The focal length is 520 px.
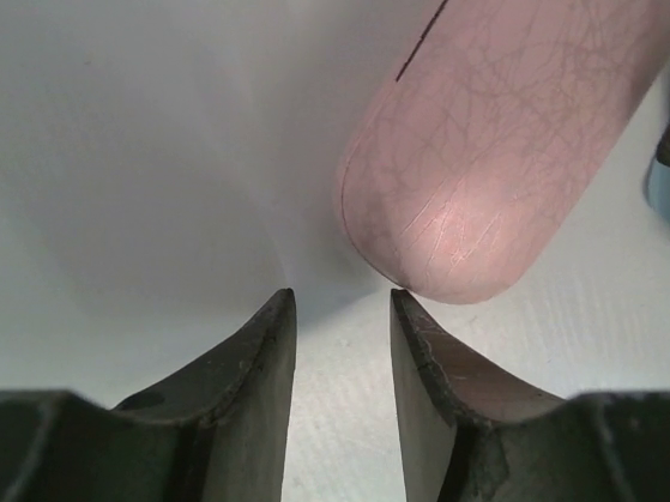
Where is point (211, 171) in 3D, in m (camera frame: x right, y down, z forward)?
(-0.033, -0.021, 0.141)

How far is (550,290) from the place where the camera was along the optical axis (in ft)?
0.581

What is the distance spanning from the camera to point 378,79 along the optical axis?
147mm

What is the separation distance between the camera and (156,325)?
0.145m

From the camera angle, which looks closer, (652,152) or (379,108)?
(379,108)

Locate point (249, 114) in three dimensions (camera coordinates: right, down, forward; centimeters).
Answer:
(-2.3, -3.7, 14.0)

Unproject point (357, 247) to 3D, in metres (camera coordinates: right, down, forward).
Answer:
(0.006, -0.001, 0.135)

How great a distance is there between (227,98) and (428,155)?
56 millimetres

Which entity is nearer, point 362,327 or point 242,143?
point 242,143

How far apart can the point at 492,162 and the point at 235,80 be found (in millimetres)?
70

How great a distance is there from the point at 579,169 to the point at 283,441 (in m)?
0.102

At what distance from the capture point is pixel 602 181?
0.174 meters

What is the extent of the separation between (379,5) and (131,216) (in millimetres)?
89

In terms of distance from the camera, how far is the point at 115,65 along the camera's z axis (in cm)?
12.9

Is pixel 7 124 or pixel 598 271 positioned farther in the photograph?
pixel 598 271

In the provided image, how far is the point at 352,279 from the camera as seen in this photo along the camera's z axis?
0.157 meters

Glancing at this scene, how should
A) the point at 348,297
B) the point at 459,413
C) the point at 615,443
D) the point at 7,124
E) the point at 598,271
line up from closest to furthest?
1. the point at 615,443
2. the point at 459,413
3. the point at 7,124
4. the point at 348,297
5. the point at 598,271

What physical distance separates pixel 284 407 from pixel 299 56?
91 mm

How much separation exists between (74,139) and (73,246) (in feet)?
0.090

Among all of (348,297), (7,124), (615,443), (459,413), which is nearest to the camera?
(615,443)

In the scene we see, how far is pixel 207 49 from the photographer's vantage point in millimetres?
134

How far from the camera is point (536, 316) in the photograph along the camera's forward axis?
0.583ft

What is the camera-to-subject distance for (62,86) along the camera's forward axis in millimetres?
127
